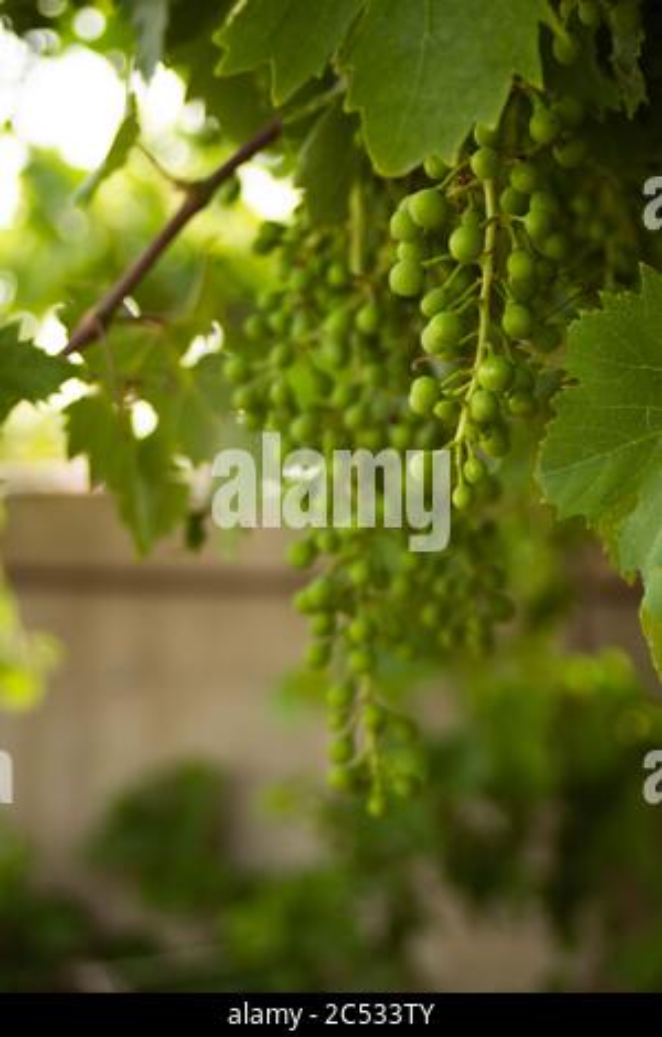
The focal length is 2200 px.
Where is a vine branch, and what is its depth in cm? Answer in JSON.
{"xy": [164, 239], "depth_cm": 76.1}
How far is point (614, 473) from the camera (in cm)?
64.0
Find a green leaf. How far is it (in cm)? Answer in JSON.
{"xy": [129, 468], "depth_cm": 82.5}
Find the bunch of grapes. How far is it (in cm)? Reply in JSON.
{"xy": [362, 572], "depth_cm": 75.3}
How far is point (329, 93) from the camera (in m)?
0.72
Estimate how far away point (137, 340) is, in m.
0.83
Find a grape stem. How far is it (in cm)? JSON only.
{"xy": [484, 294], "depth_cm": 62.9}
